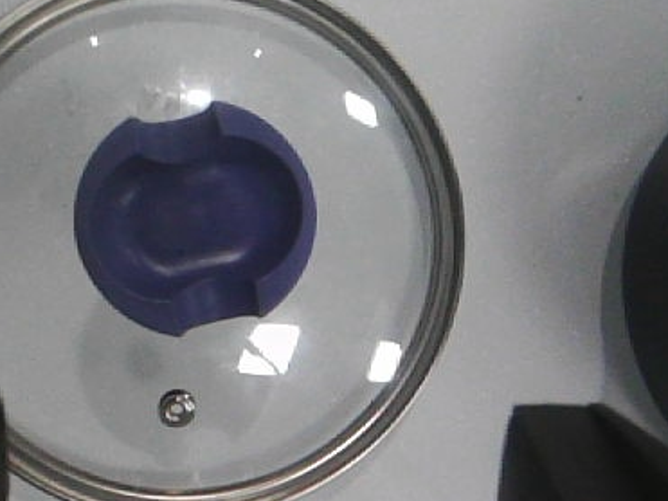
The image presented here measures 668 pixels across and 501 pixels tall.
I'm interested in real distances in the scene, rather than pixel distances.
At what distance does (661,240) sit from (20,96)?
19.6 centimetres

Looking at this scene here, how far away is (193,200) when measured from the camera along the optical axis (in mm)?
220

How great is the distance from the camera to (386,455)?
27.6cm

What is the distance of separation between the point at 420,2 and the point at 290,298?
105 millimetres

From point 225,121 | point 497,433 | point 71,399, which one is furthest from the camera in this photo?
point 497,433

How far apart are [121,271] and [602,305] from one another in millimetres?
161

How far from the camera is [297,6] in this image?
280 mm

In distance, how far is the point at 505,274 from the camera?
287 mm

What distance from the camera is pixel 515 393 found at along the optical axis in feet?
0.93

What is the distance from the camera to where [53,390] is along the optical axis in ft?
0.85

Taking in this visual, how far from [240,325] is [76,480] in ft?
0.22

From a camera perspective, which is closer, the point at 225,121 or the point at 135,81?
the point at 225,121

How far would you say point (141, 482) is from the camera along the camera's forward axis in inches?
10.29

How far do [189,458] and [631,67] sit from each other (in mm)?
190

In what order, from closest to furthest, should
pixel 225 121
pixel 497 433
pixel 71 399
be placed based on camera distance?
pixel 225 121, pixel 71 399, pixel 497 433

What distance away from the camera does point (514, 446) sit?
10.5 cm

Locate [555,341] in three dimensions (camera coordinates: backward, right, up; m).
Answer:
(-0.288, 0.070, -0.029)

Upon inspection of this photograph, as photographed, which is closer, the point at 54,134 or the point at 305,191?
the point at 305,191

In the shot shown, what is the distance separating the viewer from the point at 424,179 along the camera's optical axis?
0.28 metres

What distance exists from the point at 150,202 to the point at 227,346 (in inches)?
2.69

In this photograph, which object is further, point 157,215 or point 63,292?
point 63,292

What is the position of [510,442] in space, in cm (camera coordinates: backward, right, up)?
(-10.7, 2.1, -2.3)

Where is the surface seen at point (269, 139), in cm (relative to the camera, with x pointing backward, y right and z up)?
(-21.8, -1.6, 2.7)
